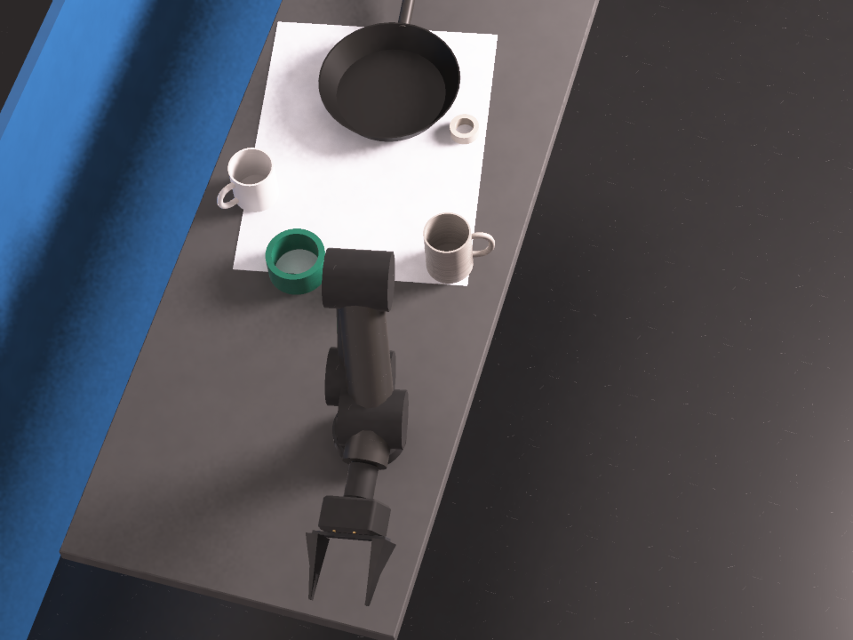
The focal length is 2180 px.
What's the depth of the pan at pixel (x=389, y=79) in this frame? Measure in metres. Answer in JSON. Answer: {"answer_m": 3.71}
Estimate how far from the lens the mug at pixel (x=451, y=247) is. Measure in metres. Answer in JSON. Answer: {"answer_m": 3.53}
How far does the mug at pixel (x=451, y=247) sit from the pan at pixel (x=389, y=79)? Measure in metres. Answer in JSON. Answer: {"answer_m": 0.36}
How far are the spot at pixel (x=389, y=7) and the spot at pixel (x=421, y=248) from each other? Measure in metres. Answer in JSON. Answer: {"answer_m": 0.50}
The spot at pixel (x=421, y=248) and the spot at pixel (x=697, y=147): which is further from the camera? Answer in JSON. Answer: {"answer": "spot at pixel (x=697, y=147)"}
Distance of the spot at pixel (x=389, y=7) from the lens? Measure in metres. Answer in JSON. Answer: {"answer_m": 3.79}
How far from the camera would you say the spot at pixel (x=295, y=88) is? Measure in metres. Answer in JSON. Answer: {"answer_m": 3.71}
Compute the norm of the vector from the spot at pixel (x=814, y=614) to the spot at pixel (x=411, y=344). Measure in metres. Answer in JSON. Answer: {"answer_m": 1.12}
